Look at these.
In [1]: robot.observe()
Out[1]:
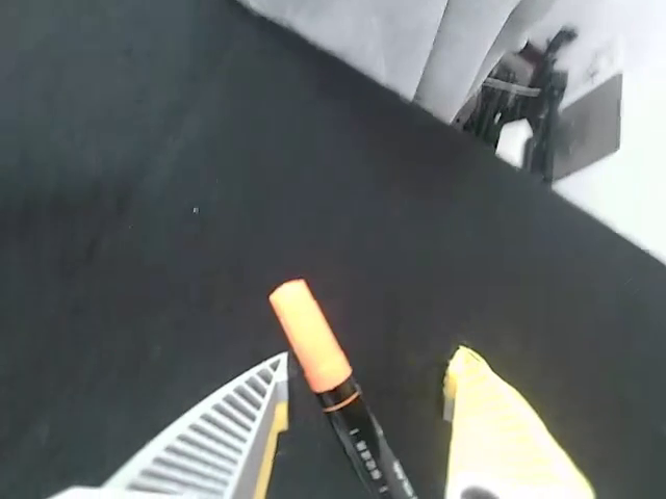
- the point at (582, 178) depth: 105.1 cm
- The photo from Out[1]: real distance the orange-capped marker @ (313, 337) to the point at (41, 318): 21.5 cm
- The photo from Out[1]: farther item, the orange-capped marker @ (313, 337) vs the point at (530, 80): the point at (530, 80)
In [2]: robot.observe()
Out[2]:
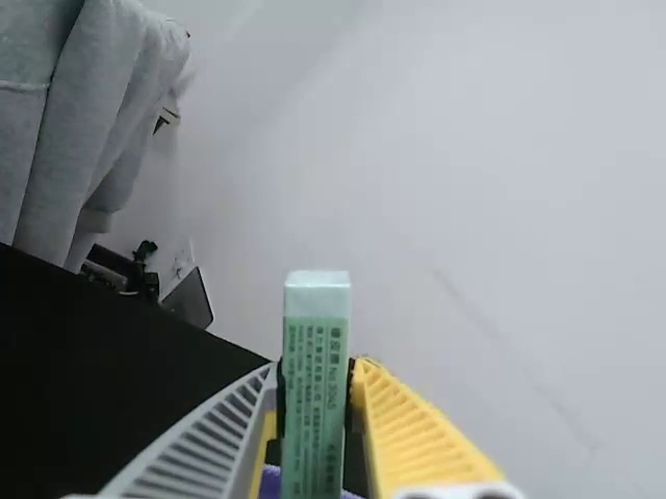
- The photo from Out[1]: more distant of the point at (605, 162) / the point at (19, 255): the point at (605, 162)
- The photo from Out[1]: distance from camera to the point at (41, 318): 26.6 cm
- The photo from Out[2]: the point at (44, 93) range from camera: 40.1 cm
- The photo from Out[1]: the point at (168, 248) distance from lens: 30.1 cm
